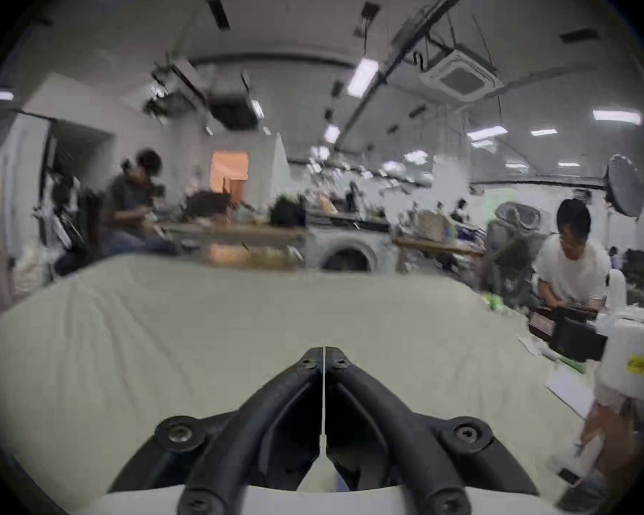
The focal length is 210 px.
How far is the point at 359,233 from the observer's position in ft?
4.39

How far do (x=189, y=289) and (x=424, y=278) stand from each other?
3.769ft

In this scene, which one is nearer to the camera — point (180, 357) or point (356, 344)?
point (180, 357)

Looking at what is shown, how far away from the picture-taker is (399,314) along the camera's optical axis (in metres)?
0.62

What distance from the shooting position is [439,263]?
396.1 cm

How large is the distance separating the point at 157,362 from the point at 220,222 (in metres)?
0.99

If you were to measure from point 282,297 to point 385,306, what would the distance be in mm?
350

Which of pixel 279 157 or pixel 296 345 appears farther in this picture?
pixel 279 157

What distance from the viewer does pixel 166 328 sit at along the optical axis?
374mm

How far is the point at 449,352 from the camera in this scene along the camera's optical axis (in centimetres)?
41.4

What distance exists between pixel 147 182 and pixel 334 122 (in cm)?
791.2

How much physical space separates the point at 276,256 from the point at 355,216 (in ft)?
2.41

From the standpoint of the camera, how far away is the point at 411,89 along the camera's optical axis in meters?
4.57

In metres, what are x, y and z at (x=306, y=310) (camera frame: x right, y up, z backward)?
(-0.047, -0.156, -0.597)

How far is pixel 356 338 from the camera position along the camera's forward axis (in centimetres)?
47.3

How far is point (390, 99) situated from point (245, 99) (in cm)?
483.0

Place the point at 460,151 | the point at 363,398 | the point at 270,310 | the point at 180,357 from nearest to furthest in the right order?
1. the point at 363,398
2. the point at 180,357
3. the point at 270,310
4. the point at 460,151

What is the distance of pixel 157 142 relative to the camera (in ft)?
12.11

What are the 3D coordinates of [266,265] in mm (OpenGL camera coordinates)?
(-396, -55, -1437)

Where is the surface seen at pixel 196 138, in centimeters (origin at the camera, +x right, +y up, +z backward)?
(-358.4, 342.3, -455.3)

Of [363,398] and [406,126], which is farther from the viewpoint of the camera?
[406,126]

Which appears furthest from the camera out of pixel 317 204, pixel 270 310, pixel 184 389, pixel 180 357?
pixel 317 204

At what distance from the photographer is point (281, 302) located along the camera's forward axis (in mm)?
630
